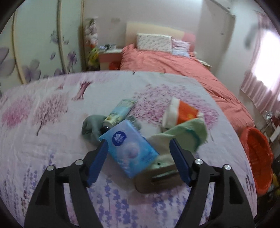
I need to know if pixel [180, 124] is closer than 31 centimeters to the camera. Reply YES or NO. YES
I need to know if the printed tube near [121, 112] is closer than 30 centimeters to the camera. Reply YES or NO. YES
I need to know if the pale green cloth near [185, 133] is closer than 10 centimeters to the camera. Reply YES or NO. NO
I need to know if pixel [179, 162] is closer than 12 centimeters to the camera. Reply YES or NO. YES
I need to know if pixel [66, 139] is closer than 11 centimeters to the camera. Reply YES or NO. NO
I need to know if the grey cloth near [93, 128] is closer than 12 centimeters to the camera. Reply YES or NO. NO
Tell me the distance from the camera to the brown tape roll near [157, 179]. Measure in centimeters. 12.0 centimeters
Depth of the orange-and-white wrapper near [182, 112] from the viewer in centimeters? 18.9 centimeters
